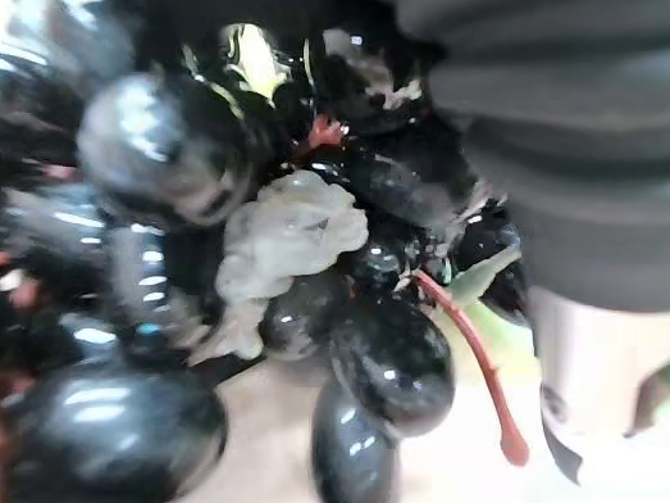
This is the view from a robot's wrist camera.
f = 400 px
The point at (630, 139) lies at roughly 0.050 m from the camera.
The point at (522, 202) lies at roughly 0.066 m from the camera.
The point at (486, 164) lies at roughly 0.070 m from the camera.
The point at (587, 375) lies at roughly 0.074 m from the camera.
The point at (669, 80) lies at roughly 0.046 m from the camera.
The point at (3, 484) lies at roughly 0.092 m from the camera.
